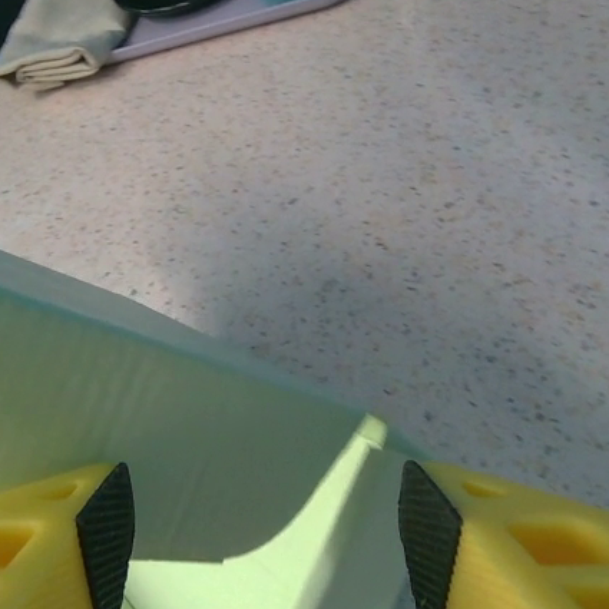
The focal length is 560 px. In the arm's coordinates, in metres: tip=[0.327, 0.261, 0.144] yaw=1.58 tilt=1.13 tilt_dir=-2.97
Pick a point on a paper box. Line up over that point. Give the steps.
Paper box: at (265, 483)
Spot straight below the gripper: (391, 598)
Offset right in the picture: about -0.008 m
Offset up in the picture: about 0.009 m
Picture right, in the arm's axes = (cos(yaw), sin(yaw)) = (cos(1.58), sin(1.58)) = (-0.009, 1.000)
Picture up, in the arm's axes = (-sin(yaw), cos(yaw)) = (-1.000, -0.009)
Move = offset right * picture right + offset up * picture up = -0.008 * (-0.009, 1.000) + 0.009 * (-1.000, -0.009) = (-0.009, -0.008) m
Target = tip + move = (0.327, 0.261) + (-0.009, -0.008) = (0.318, 0.253) m
Distance to move = sqrt((-0.009)^2 + (-0.008)^2) = 0.012 m
Lined up before the move (within 0.02 m)? 0.012 < 0.02, so yes
